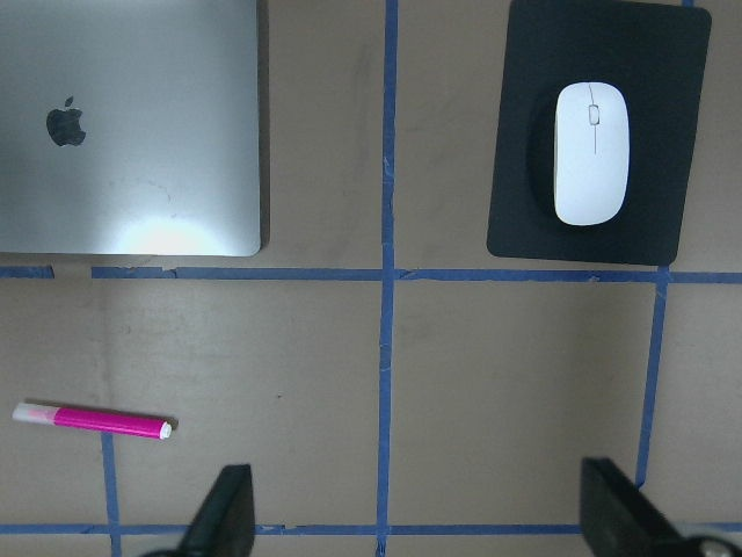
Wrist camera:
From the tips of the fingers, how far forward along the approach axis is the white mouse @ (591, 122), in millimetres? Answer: Approximately 271 mm.
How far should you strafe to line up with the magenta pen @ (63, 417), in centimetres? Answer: It comes to 28.2 cm left.
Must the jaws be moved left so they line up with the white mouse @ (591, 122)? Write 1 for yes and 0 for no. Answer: 0
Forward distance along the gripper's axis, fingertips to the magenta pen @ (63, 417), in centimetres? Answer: 29.7 cm forward.
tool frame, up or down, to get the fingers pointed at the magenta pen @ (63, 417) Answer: Move down.
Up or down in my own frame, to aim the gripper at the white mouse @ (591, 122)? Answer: Go up.
